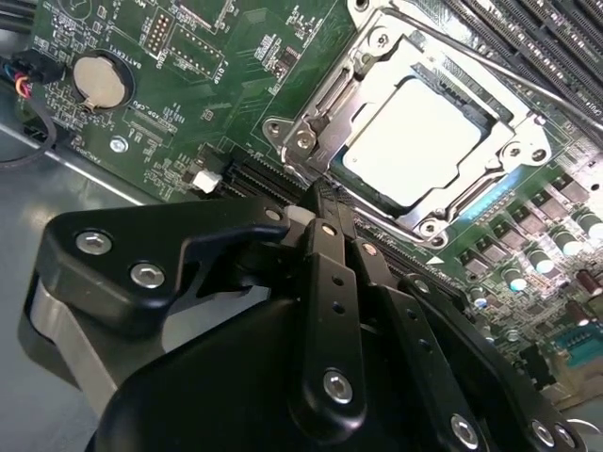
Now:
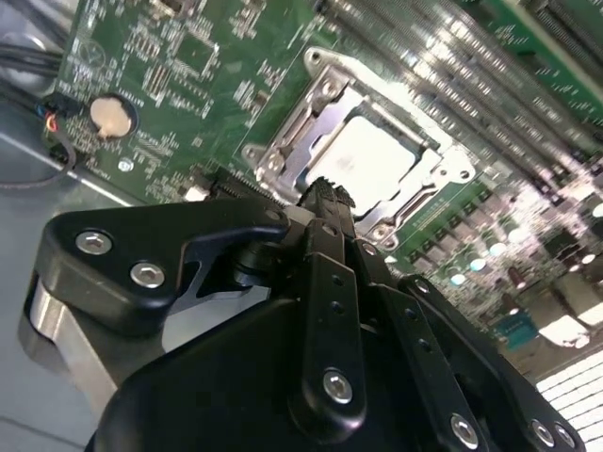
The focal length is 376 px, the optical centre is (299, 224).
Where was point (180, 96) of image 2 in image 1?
[187, 55]
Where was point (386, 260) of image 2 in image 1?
[429, 261]
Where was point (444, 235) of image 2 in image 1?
[506, 231]
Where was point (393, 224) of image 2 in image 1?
[445, 218]
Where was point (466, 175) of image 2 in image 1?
[542, 156]
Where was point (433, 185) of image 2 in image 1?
[501, 168]
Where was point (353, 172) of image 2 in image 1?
[401, 153]
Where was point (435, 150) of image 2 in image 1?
[507, 123]
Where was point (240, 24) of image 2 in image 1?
out of view
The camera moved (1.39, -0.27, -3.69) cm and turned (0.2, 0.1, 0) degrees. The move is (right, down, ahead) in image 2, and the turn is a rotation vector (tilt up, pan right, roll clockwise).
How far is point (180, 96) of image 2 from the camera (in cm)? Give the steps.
In image 1: (187, 55)
Lens distortion: small
Corrected for the turn = (187, 55) rotated by (-0.2, -0.1, 0) degrees = (186, 56)
Parallax in y = 56 - 96 = -40 px
Pixels from centre = 56 - 224 = -168 px
Depth = (focal length · move down - pixels from centre · move ahead) / parallax = (376 · (-0.27) - (-168) · (-3.69)) / (-40) = (-101.52 - 619.92) / (-40) = -721.44 / (-40) = 18.0 cm
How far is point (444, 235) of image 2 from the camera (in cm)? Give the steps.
In image 1: (506, 231)
Lens distortion: small
Corrected for the turn = (506, 231) rotated by (-0.2, -0.1, 0) degrees = (505, 232)
Parallax in x = 505 - 444 = 61 px
Pixels from centre = 505 - 299 = 206 px
Depth = (focal length · move right - pixels from centre · move ahead) / parallax = (376 · 1.39 - 206 · (-3.69)) / 61 = (522.64 - (-760.14)) / 61 = 1282.78 / 61 = 21.0 cm
